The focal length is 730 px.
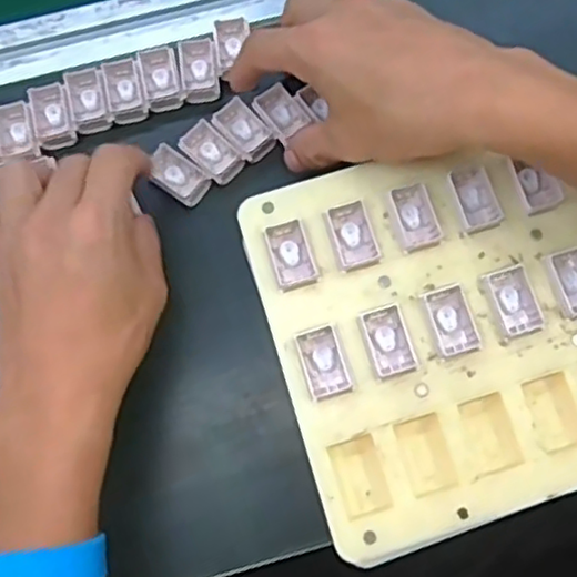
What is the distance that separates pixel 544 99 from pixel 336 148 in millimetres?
109

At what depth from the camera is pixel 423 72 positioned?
307 millimetres

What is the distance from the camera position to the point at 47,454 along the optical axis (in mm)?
313

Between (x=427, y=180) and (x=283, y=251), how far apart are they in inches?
3.16

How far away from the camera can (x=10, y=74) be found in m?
0.435

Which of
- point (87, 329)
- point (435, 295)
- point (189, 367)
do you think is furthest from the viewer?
point (189, 367)

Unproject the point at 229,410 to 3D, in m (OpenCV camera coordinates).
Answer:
(-0.032, 0.065, 0.396)

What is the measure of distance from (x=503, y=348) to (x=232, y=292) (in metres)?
0.150

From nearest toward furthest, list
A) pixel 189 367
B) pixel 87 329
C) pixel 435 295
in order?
1. pixel 87 329
2. pixel 435 295
3. pixel 189 367

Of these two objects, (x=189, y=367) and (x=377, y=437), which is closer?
(x=377, y=437)

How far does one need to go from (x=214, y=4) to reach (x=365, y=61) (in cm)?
16.3

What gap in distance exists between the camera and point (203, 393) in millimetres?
398

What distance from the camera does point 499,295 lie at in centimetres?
35.4

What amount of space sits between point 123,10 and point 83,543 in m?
0.305

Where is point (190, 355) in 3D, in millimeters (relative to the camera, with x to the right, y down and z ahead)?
(-53, 36, 401)

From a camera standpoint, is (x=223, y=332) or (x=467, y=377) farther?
(x=223, y=332)

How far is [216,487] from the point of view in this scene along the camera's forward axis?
389 millimetres

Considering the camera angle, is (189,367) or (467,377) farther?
(189,367)

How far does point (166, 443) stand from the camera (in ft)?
1.292

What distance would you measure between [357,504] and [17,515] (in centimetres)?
14.7

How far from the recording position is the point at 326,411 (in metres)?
0.343

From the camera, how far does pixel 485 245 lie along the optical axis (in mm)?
355

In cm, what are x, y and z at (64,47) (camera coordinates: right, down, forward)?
(-13.5, -14.6, 43.9)
